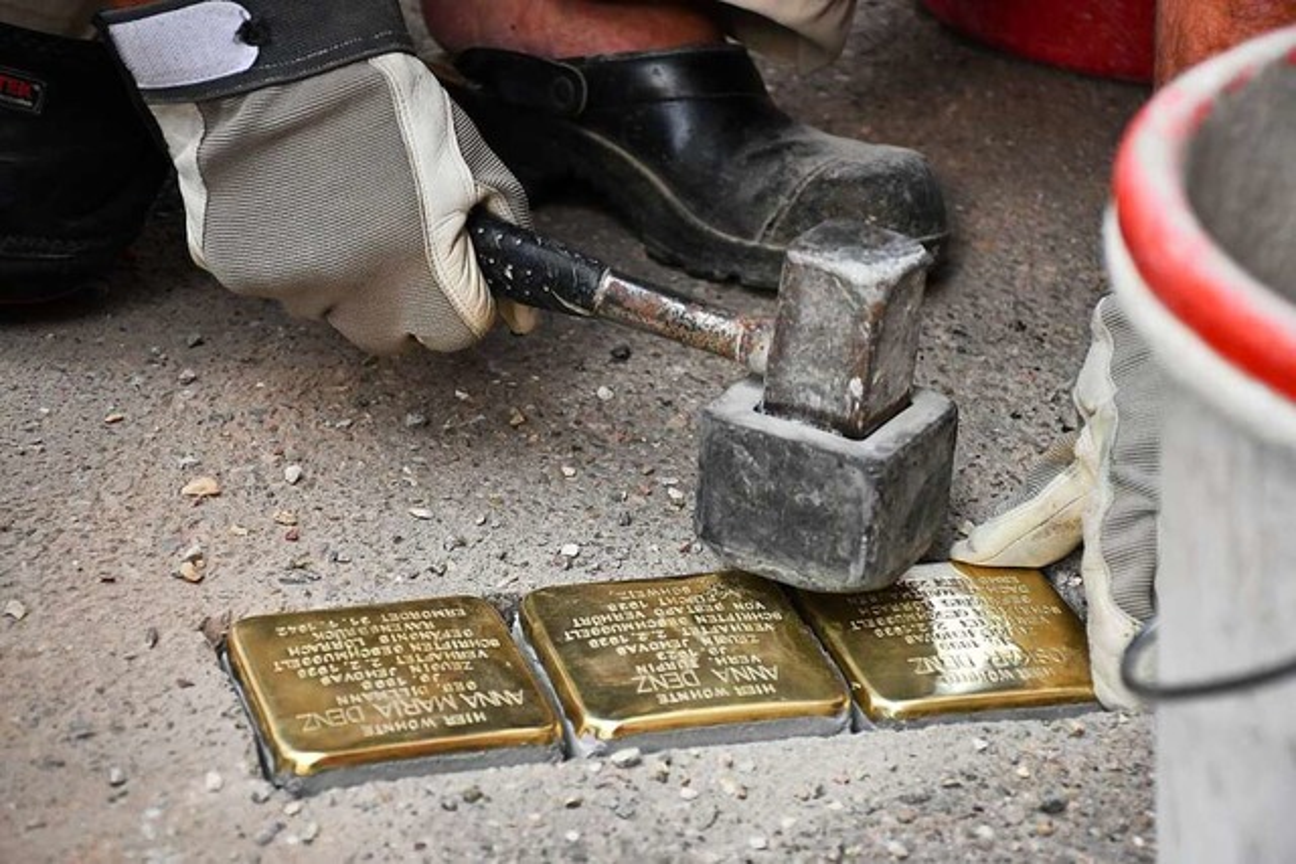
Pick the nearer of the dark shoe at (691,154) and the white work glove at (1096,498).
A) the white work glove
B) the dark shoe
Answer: A)
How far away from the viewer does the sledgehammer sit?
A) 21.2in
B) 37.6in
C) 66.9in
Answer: B)
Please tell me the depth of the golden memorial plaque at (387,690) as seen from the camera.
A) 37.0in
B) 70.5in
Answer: A)
